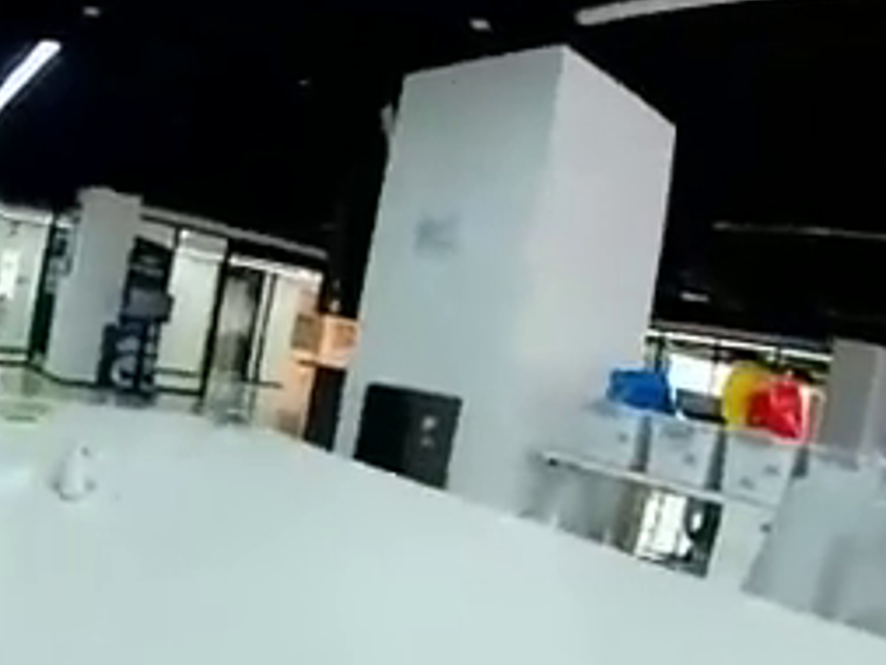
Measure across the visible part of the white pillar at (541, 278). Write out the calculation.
Physical size ≈ 137.5 cm
Opposite edges: (374, 248), (649, 298)
Size in pixels = sqrt((649 - 374)^2 + (298 - 248)^2) = 280 px
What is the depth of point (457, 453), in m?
3.075
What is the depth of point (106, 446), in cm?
127.5
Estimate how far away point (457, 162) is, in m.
3.286
